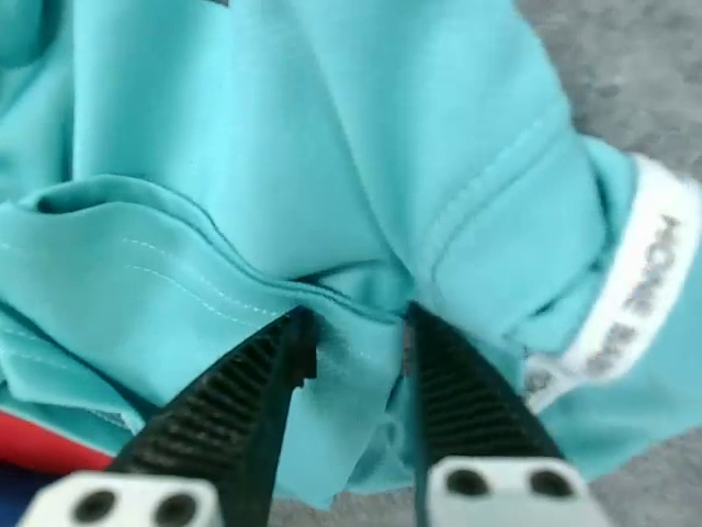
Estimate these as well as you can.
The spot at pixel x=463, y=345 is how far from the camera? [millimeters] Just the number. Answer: 109
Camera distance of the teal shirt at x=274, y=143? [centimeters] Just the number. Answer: 10.9
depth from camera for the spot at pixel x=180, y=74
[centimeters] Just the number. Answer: 11.4
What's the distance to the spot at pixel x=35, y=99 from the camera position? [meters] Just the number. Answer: 0.122
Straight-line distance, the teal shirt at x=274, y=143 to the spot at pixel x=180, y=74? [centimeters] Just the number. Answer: 2.8
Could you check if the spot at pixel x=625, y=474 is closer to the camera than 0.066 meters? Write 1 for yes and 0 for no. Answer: 0
